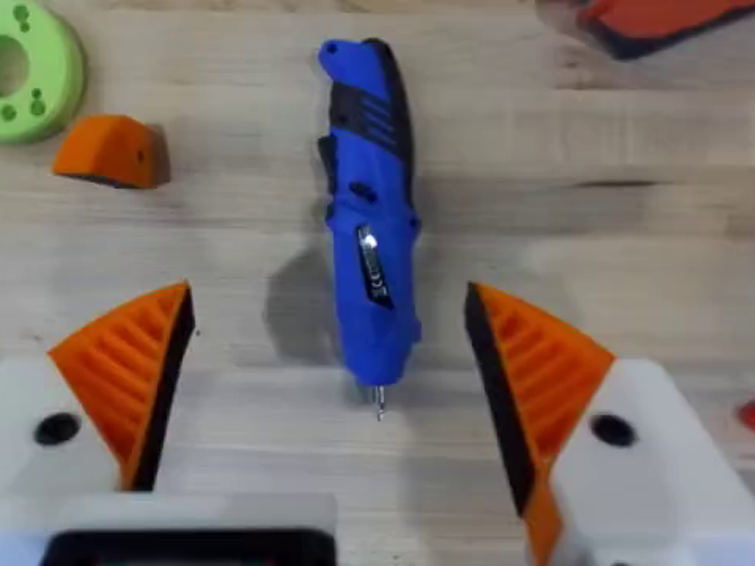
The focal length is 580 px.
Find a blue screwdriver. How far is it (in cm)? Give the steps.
Pixel: (368, 150)
Endpoints: (332, 231), (419, 224)
Apparent size = sqrt((419 - 332)^2 + (231 - 224)^2) = 87 px
Real size: about 5.1 cm
Depth = focal length * real size / apparent size = 580 * 5.1 / 87 = 34.0 cm
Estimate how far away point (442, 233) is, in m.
0.36
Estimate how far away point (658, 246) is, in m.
0.36
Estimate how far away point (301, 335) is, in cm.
37.4
